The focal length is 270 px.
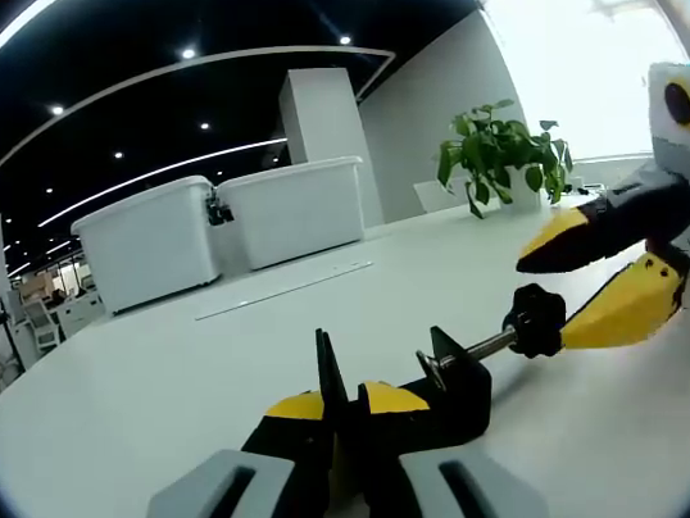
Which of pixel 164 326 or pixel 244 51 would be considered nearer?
pixel 164 326

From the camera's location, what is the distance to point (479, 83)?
194.1 centimetres

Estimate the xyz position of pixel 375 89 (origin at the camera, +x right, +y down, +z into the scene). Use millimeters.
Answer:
(432, -2471, 3366)

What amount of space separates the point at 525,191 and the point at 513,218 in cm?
11.9

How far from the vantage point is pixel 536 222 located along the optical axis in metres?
0.454

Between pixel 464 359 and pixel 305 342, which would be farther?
pixel 305 342

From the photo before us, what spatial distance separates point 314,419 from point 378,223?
9.242 feet

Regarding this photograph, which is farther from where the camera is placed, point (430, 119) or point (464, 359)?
point (430, 119)

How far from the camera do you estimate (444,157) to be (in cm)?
68.6

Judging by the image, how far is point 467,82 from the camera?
204.6 cm

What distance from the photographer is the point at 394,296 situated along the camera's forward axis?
0.910 ft

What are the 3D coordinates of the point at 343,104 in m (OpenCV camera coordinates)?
(-0.026, -1.775, 2.754)

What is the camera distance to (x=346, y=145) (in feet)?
9.185

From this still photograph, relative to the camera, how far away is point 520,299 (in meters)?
0.106

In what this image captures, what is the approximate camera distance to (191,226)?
59.2 cm

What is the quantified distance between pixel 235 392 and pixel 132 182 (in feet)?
17.616

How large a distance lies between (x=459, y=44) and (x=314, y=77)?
1.674 m

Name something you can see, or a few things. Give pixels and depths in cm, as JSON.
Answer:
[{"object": "potted plant", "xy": [500, 149], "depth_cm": 56.9}, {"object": "black clamp fixture", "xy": [452, 390], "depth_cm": 8.9}, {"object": "black knob", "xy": [535, 321], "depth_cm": 9.7}, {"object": "white pillar", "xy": [321, 122], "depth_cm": 268.8}, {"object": "white desk", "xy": [160, 380], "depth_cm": 18.1}]
